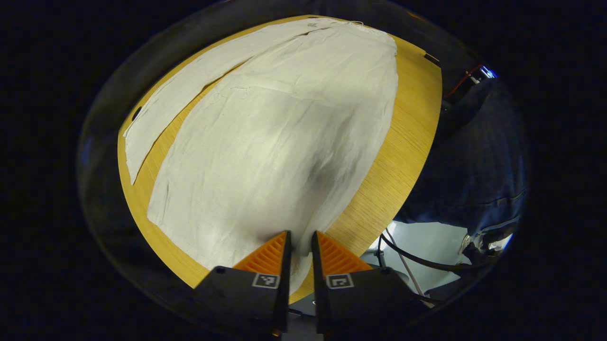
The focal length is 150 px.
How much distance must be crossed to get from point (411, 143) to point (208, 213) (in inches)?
10.78

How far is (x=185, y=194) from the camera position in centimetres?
15.5

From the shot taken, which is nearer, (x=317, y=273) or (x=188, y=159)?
(x=317, y=273)

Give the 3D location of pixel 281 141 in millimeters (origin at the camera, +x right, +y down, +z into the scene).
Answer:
(-24, -40, 161)

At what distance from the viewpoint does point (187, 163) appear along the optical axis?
0.164 m

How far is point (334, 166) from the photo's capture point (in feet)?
0.508

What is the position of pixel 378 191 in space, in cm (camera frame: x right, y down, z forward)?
(8.3, 2.2, 15.2)

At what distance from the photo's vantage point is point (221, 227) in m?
0.149

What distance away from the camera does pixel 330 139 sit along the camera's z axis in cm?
15.9

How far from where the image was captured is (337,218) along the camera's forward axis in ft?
0.494

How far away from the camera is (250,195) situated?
0.504ft

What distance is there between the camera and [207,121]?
6.84 inches

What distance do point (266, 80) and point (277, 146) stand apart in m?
0.129

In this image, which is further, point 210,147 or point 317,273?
point 210,147

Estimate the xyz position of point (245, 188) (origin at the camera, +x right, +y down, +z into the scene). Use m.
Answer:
(-0.062, 0.018, 0.155)

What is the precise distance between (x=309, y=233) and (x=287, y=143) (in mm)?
111

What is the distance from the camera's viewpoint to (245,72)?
194 mm

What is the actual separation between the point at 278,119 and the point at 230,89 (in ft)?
0.382

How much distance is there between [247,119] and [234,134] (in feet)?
0.088

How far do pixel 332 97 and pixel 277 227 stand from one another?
188mm
